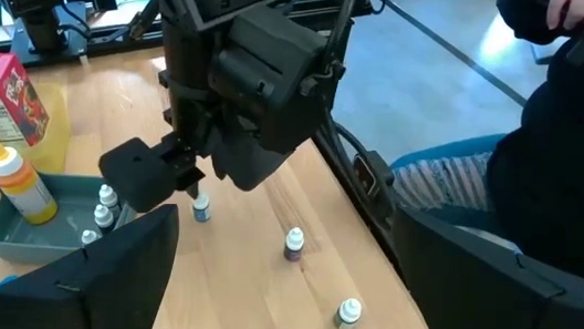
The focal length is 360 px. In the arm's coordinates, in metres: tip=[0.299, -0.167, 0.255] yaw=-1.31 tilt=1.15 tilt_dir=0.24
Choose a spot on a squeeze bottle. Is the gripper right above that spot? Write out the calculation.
Squeeze bottle: pixel (16, 176)
Where the gripper would land: below the image
Gap right in the image ≈ -0.239 m
Gap up in the image ≈ 0.178 m
Image right, in the arm's axes = (cos(yaw), sin(yaw)) = (cos(-1.31), sin(-1.31)) = (0.258, -0.966)
Image up, in the arm's axes = (-sin(yaw), cos(yaw)) = (0.966, 0.258)
Move = gap right × image right + gap up × image up = -0.239 × (0.258, -0.966) + 0.178 × (0.966, 0.258) = (0.110, 0.277) m
New position = tip + move = (0.299, -0.167) + (0.110, 0.277) = (0.409, 0.110) m
Length of the move = √(0.110² + 0.277²) = 0.298 m
Lined up (within 0.02 m)? 0.298 ≥ 0.02, so no
